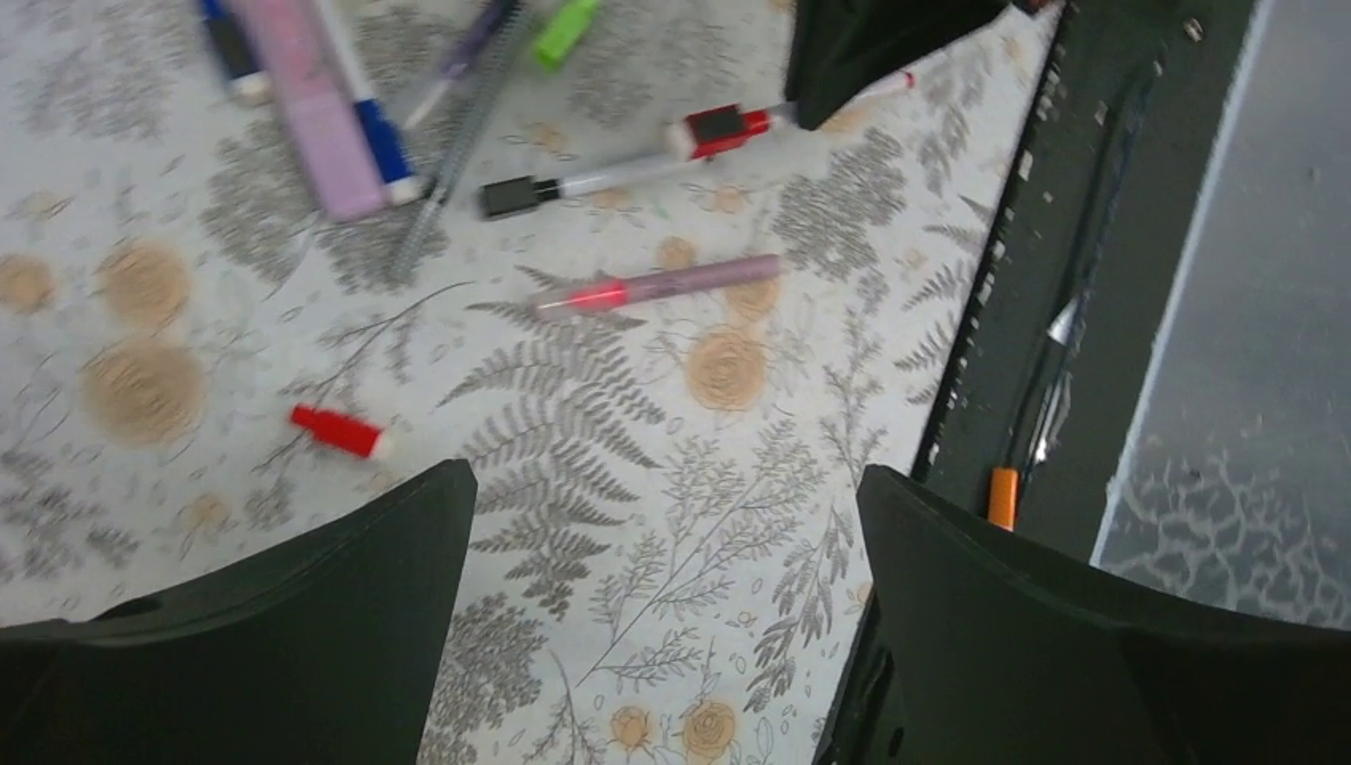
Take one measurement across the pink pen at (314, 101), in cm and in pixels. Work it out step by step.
Physical span ≈ 2.4 cm
Opposite edges: (282, 116), (341, 89)
Span in pixels = sqrt((341 - 282)^2 + (116 - 89)^2) = 65 px
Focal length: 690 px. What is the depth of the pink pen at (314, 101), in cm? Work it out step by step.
Distance = focal length * physical span / span in pixels = 690 * 2.4 / 65 = 25.5 cm
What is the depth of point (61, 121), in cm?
25.2
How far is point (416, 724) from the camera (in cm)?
11.7
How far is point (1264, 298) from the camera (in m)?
0.415
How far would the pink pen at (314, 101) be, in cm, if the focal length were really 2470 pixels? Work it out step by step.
Distance = focal length * physical span / span in pixels = 2470 * 2.4 / 65 = 91.2 cm
